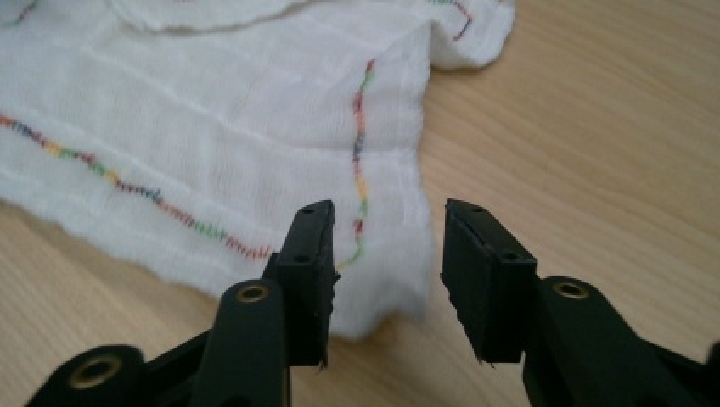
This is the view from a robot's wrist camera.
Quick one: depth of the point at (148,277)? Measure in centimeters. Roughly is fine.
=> About 14 cm from the camera.
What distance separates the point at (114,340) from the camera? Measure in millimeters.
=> Looks like 130 mm.
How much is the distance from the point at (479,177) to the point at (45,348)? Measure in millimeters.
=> 187 mm or so.
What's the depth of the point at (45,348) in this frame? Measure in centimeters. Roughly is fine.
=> Approximately 13 cm.
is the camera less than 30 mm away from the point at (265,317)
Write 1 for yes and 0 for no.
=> 0
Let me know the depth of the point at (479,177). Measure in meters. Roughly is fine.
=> About 0.18 m.
